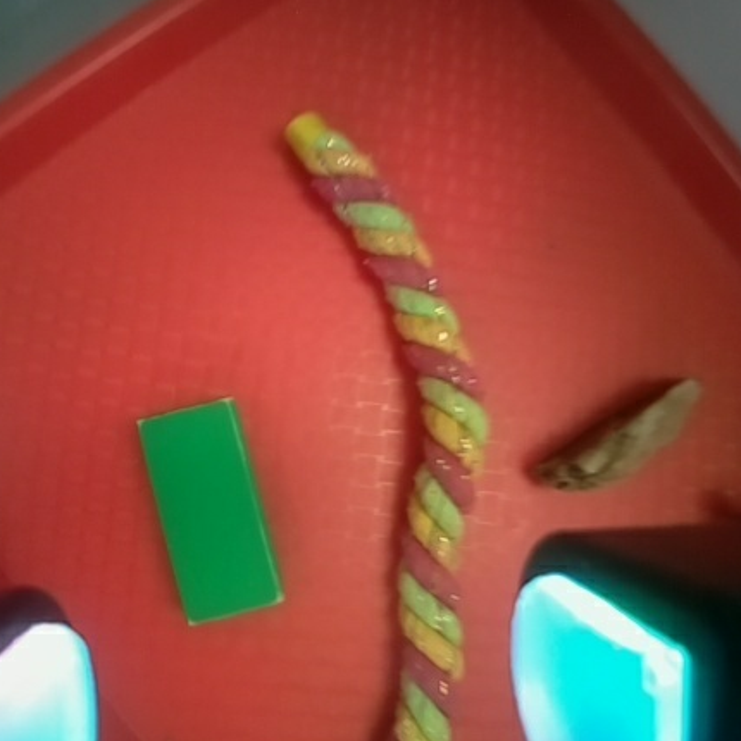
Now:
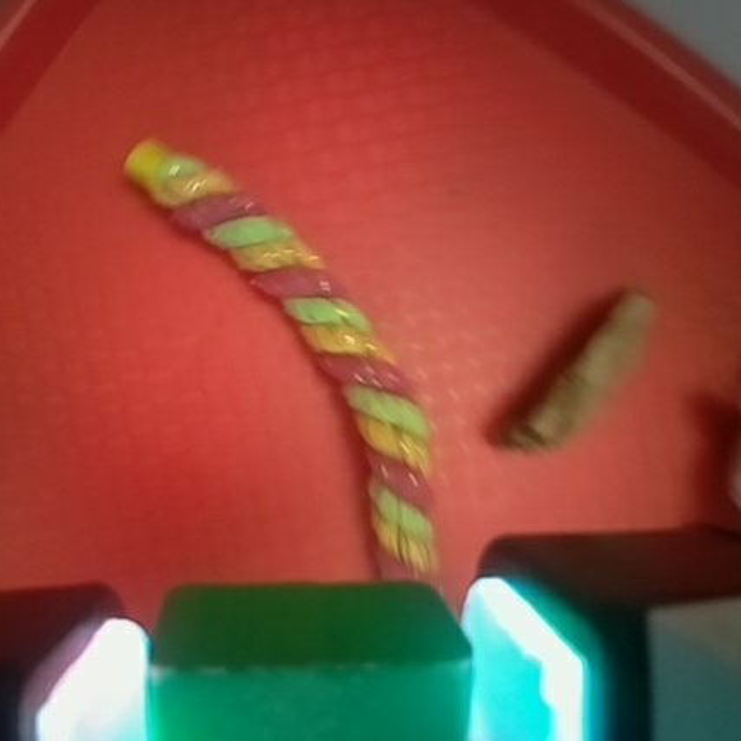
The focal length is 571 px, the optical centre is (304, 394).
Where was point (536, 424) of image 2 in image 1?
[582, 463]
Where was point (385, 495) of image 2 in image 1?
[432, 486]
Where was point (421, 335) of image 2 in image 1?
[492, 359]
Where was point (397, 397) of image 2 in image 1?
[469, 398]
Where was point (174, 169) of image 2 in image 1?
[331, 143]
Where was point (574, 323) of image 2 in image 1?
[625, 392]
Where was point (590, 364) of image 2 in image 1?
[639, 426]
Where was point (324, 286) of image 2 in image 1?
[431, 284]
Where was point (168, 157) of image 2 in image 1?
[327, 131]
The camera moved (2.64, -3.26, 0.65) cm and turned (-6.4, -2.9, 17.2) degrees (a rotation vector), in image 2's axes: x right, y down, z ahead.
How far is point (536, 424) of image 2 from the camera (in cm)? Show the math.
Match in image 1: (582, 463)
Lens distortion: small
Corrected for the turn = (582, 463) rotated by (6.4, 2.9, -17.2) degrees = (617, 309)
Shift in y = 309 - 424 = -115 px
Pixels from centre = 309 - 394 = -85 px
Depth = (focal length × move down - pixels from centre × move ahead) / shift = (571 × (-3.26) - (-85) × 0.65) / (-115) = (-1861.46 - (-55.25)) / (-115) = -1806.21 / (-115) = 15.7 cm
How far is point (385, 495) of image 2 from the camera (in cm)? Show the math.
Match in image 1: (432, 486)
Lens distortion: small
Corrected for the turn = (432, 486) rotated by (6.4, 2.9, -17.2) degrees = (473, 377)
Shift in y = 377 - 495 = -118 px
Pixels from centre = 377 - 394 = -17 px
Depth = (focal length × move down - pixels from centre × move ahead) / shift = (571 × (-3.26) - (-17) × 0.65) / (-118) = (-1861.46 - (-11.05)) / (-118) = -1850.41 / (-118) = 15.7 cm
